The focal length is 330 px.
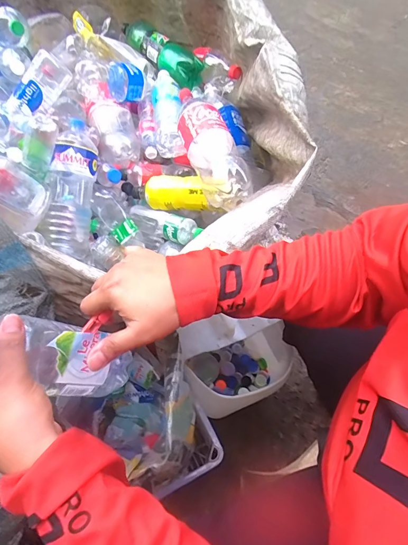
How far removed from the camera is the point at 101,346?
26.8 centimetres

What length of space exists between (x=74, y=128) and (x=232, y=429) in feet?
2.762

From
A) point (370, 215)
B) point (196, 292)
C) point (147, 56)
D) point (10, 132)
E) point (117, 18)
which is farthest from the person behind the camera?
point (117, 18)

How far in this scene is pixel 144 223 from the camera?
772 millimetres

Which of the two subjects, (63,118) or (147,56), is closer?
(63,118)

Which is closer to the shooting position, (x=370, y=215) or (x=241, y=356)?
(x=370, y=215)

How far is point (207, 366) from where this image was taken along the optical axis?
0.951 m

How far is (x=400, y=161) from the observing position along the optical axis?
1427mm

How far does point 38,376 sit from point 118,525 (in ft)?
0.427

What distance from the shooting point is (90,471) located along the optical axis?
238mm

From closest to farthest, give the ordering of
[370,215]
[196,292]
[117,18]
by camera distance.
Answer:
[196,292], [370,215], [117,18]

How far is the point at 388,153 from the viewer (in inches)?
57.70

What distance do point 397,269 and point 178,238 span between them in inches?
20.23

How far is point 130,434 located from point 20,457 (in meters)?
0.490

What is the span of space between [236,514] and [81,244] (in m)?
0.759

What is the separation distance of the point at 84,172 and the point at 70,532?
0.648m

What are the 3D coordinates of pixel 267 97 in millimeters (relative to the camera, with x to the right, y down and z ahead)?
(122, -336, 634)

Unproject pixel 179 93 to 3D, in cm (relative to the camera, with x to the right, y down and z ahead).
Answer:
(-5.9, -42.8, 79.0)

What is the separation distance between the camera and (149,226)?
76.4cm

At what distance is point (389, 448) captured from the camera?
0.238 meters

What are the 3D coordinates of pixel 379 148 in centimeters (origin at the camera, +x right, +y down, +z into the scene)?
(79.5, -56.1, 149.1)

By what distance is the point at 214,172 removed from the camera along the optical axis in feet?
2.146
